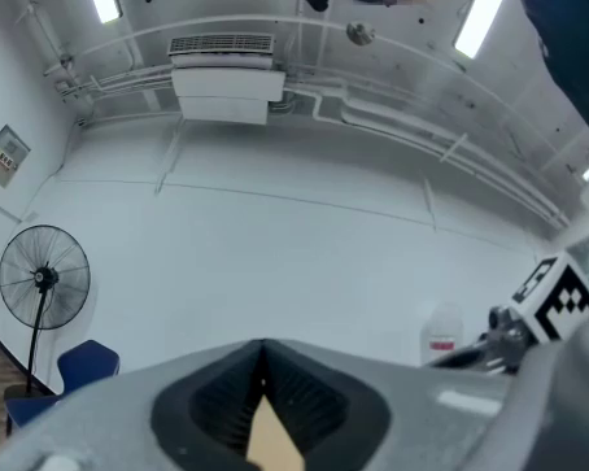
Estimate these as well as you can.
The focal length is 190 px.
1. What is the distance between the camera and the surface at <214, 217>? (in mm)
About 1442mm.
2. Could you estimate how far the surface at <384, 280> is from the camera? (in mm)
About 1452mm.
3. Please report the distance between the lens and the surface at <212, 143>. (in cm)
About 179.6cm.
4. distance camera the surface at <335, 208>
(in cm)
About 165.5cm.
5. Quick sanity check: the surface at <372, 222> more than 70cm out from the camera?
Yes.
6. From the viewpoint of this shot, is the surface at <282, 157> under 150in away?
Yes.
